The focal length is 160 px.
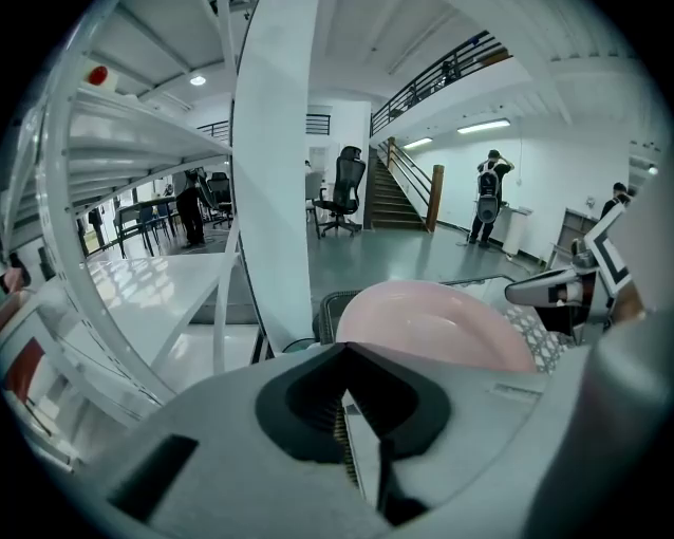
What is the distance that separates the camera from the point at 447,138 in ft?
9.174

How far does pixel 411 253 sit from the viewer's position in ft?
5.629

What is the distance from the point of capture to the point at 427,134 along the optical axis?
311.6 centimetres

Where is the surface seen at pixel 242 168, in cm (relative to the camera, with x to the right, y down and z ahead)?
(-27.7, -29.1, 37.6)

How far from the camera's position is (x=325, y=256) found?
1.498 metres

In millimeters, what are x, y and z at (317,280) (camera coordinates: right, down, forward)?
(-137, 78, 1103)

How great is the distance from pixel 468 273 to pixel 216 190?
438.5 centimetres

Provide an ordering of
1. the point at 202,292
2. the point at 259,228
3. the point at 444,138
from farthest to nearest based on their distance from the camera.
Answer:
the point at 444,138 → the point at 259,228 → the point at 202,292

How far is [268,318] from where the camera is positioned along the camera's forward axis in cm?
61.9

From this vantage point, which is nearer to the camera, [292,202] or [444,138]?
[292,202]

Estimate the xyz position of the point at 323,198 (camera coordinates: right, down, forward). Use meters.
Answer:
(-0.183, -0.970, 2.040)

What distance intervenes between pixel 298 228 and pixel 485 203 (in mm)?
2830

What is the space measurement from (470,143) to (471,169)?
0.638m

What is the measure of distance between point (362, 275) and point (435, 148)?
464.4 centimetres

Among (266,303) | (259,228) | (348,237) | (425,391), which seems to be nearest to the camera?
(425,391)

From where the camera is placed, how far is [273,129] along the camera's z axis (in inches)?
13.59

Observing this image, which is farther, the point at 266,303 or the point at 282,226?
the point at 266,303

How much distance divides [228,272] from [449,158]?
16.354 ft

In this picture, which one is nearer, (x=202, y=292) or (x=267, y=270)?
(x=202, y=292)

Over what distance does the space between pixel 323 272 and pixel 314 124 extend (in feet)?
20.117

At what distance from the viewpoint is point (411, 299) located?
0.212 metres

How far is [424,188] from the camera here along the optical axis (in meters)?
2.845

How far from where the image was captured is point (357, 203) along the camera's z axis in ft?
6.772
